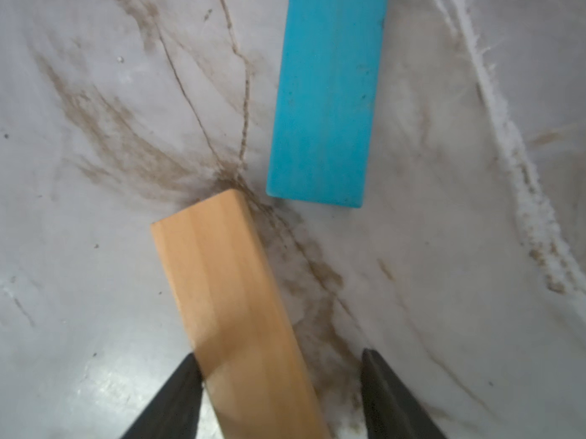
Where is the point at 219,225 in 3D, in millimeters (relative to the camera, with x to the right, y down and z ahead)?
(-22, 1, 83)

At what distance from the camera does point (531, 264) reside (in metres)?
0.097

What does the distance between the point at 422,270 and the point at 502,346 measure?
3.5cm

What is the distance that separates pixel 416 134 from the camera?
0.096 m

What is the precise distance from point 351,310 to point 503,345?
0.166ft

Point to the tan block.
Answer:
(230, 304)

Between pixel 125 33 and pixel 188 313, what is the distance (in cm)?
9.4

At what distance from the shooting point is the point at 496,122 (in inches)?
3.73

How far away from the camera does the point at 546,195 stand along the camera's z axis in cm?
9.5

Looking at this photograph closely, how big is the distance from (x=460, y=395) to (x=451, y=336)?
1.9 cm

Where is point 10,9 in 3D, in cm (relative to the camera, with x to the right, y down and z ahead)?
(-10.6, -7.3, 9.8)

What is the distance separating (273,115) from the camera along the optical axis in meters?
0.097

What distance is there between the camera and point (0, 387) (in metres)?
0.106

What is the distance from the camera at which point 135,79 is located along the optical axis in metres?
0.098

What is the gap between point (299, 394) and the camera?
0.266 feet

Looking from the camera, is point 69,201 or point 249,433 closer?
point 249,433

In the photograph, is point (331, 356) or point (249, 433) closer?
point (249, 433)
